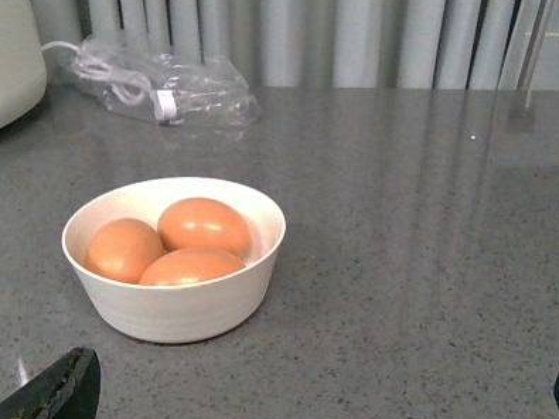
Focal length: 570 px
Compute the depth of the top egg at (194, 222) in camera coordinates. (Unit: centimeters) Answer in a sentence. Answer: The distance between the lens and the top egg at (194, 222) is 32.8cm.
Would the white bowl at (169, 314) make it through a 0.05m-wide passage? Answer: No.
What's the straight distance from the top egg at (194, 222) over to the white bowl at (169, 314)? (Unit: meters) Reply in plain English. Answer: Straight-line distance, the top egg at (194, 222) to the white bowl at (169, 314): 0.074m.
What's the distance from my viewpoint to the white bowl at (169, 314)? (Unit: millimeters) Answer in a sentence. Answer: The camera sees the white bowl at (169, 314) at a depth of 270mm.
